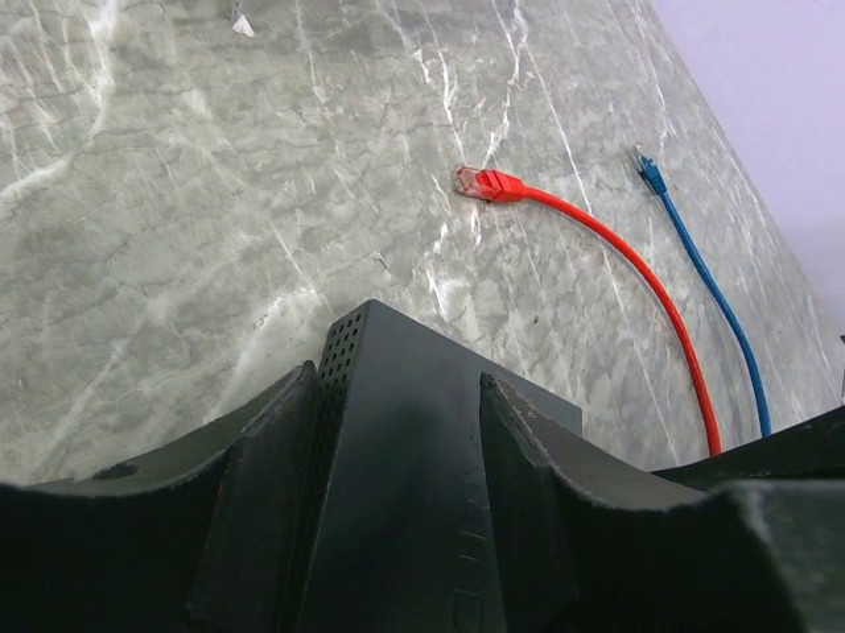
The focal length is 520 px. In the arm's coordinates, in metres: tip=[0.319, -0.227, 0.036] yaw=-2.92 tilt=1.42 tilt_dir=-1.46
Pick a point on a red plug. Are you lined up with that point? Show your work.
Red plug: at (491, 185)
Spot straight below the gripper: (400, 381)
Gap right in the picture ~ 0.060 m
Gap up in the picture ~ 0.122 m
Picture right, in the arm's axes = (cos(yaw), sin(yaw)) = (cos(-2.92), sin(-2.92)) = (-0.976, -0.220)
Picture up, in the arm's axes = (-sin(yaw), cos(yaw)) = (0.220, -0.976)
Move = gap right * picture right + gap up * picture up = 0.060 * (-0.976, -0.220) + 0.122 * (0.220, -0.976) = (-0.032, -0.132) m
Goal = tip + move = (0.319, -0.227) + (-0.032, -0.132) = (0.287, -0.359) m
Length of the move = sqrt((-0.032)**2 + (-0.132)**2) = 0.136 m
Lined up (within 0.02 m)? 0.136 >= 0.02, so no
